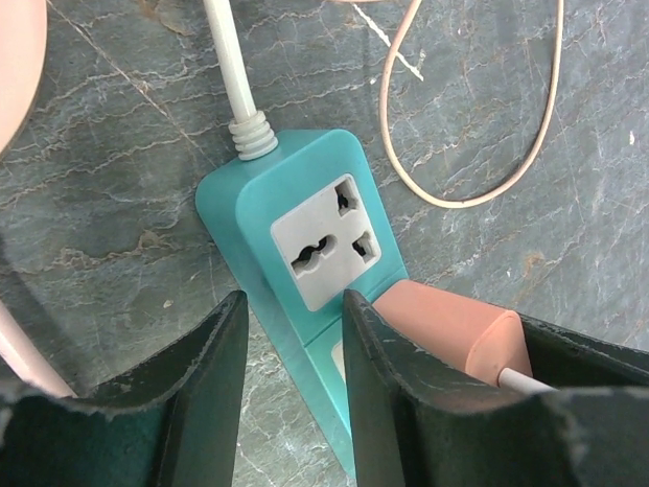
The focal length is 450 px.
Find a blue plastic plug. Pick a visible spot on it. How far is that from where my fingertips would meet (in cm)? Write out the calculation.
Where the fingertips would meet: pixel (292, 302), depth ~ 14.9 cm
Blue plastic plug: pixel (256, 191), depth ~ 12.7 cm
Forward = object depth - fingertip depth = 12.7 - 14.9 = -2.2 cm
Right of the fingertips ~ -1.0 cm
Down from the fingertips ~ -3.4 cm
Total distance = sqrt(forward**2 + right**2 + down**2) = sqrt((-2.2)**2 + (-1.0)**2 + (-3.4)**2) = 4.2 cm
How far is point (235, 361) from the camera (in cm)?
11.5
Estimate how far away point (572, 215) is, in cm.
27.6
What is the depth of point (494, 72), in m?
0.21
